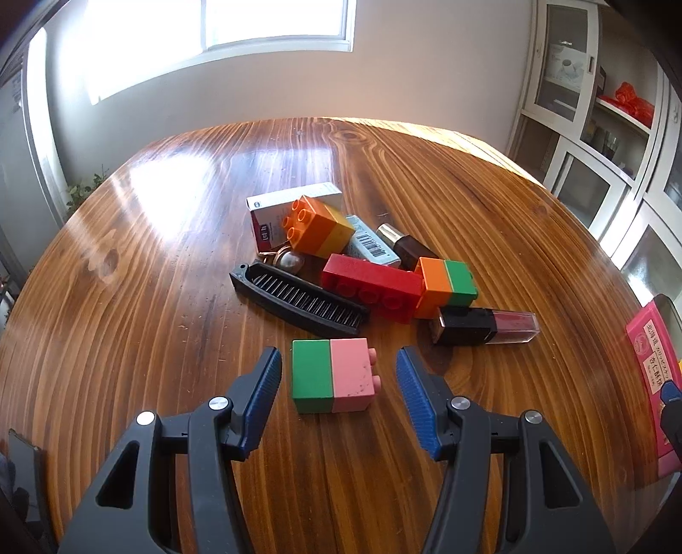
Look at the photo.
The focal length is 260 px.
**If the pink lip gloss tube and the black comb were swept leftward together in the camera's view, which of the pink lip gloss tube or the black comb would be at the back, liable to be bumped from behind?**
The pink lip gloss tube.

**Sweeping your gaze from the left side of the picture, which of the pink lip gloss tube or the black comb would you notice earlier?**
The black comb.

